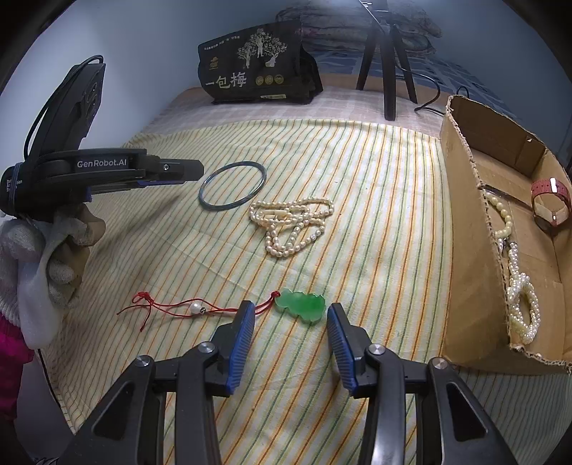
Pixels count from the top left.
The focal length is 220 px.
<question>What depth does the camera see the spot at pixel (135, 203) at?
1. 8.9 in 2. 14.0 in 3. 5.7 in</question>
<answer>1</answer>
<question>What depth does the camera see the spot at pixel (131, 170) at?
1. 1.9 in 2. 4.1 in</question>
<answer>2</answer>
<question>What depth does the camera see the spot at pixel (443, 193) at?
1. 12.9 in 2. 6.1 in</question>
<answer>2</answer>
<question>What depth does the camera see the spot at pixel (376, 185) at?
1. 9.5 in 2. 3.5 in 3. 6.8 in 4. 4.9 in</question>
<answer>3</answer>
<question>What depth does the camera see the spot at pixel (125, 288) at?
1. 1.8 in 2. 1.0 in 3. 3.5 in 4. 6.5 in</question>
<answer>4</answer>
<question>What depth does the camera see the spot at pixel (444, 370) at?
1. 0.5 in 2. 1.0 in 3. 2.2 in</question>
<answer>3</answer>
